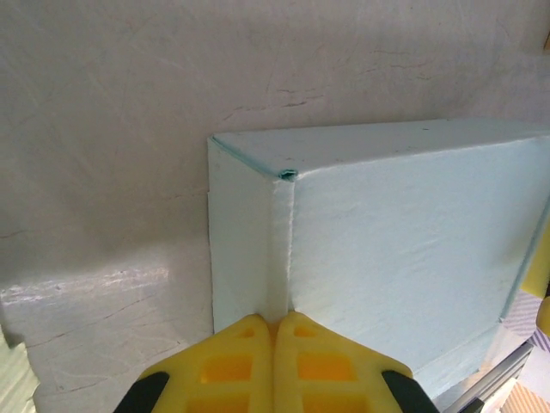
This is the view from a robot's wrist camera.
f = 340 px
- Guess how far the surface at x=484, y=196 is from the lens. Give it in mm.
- 123 millimetres
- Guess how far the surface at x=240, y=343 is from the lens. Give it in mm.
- 73 millimetres
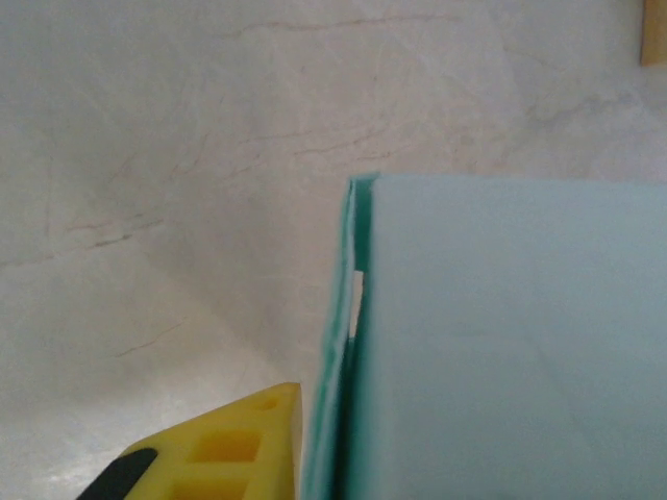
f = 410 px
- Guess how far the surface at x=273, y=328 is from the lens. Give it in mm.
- 115 millimetres
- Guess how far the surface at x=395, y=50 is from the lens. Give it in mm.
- 116 millimetres
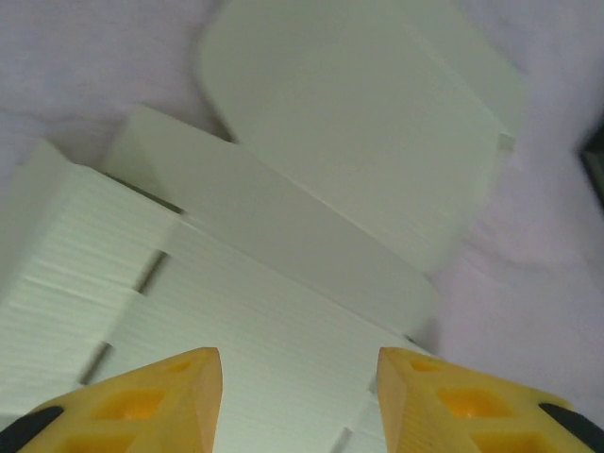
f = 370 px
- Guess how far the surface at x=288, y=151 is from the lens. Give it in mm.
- 178 millimetres
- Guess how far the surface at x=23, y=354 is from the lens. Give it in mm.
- 140 millimetres
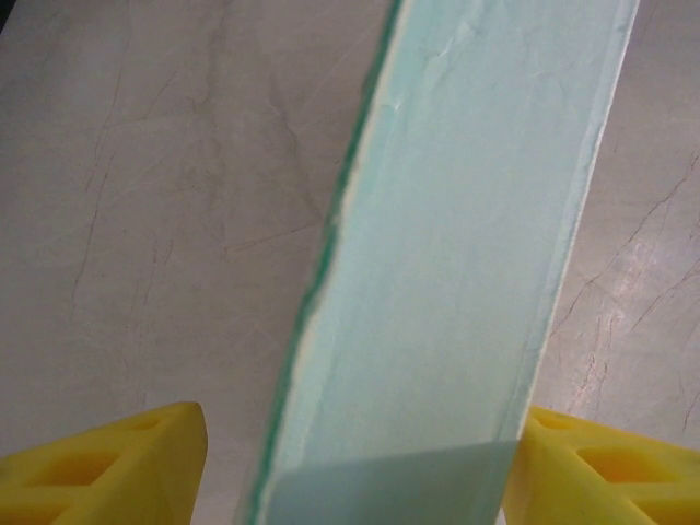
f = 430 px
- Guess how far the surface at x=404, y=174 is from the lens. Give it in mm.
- 65 millimetres
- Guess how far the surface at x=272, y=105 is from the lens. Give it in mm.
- 181 millimetres
